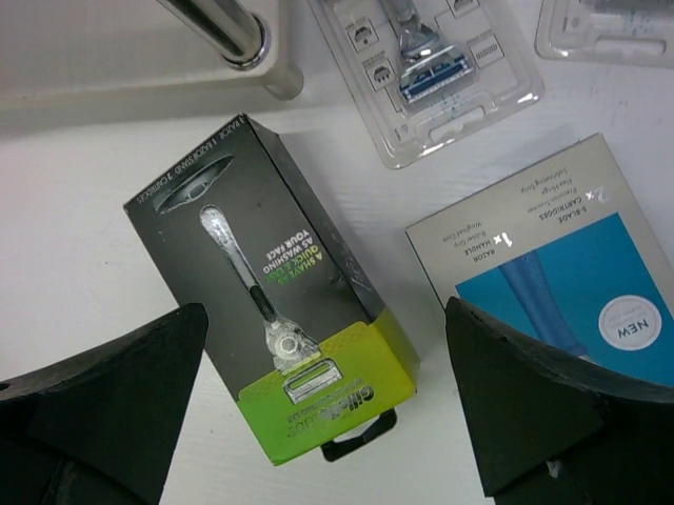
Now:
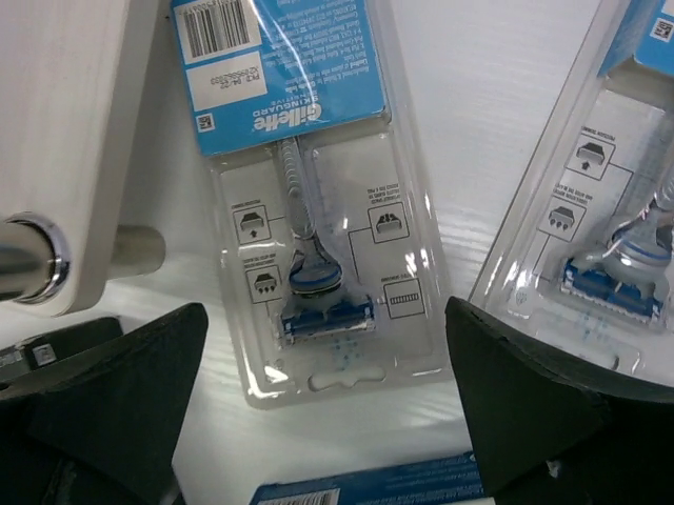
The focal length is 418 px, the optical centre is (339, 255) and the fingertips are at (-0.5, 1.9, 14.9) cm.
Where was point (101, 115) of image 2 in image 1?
out of view
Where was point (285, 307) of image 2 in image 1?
[401, 80]
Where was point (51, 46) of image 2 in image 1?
out of view
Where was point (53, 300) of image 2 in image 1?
[259, 66]
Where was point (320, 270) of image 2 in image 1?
[422, 43]
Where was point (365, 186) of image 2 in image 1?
out of view
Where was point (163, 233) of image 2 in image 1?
[301, 66]
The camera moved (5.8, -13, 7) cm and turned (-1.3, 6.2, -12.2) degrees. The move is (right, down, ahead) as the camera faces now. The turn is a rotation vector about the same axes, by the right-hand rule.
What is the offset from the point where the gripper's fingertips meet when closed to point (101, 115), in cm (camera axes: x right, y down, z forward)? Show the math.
In image 1: out of view, so can't triangulate
Depth by eye ≈ 13.5 cm
Right of the camera = (x − centre x) × depth / focal length = (101 − 339) × 13.5 / 418 = -7.7 cm
Down from the camera = (y − centre y) × depth / focal length = (115 − 255) × 13.5 / 418 = -4.5 cm
Offset = (right, down, depth) − fingertips = (-7.7, -4.5, 13.5) − (-0.5, 1.9, 14.9) = (-7.2, -6.4, -1.4) cm
If I closed now, would that point be between the fingertips? no
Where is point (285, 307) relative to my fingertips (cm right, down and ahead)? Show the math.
In image 1: (401, 80)
Lens distortion: small
With the camera's turn undone = (401, 80) rotated by (1.3, -6.2, 12.2) degrees = (392, 84)
Parallax in y = 84 − 307 = -223 px
Pixels from centre = 84 − 255 = -171 px
Depth = (focal length × move down − pixels from centre × move ahead) / parallax = (418 × (-13) − (-171) × 7) / (-223) = (-5434 − (-1197)) / (-223) = -4237 / (-223) = 19.0 cm
Right of the camera = (x − centre x) × depth / focal length = (285 − 339) × 19.0 / 418 = -2.5 cm
Down from the camera = (y − centre y) × depth / focal length = (307 − 255) × 19.0 / 418 = 2.4 cm
Offset = (right, down, depth) − fingertips = (-2.5, 2.4, 19.0) − (-0.5, 1.9, 14.9) = (-2.0, 0.5, 4.1) cm
If I closed now, would that point be between the fingertips? no
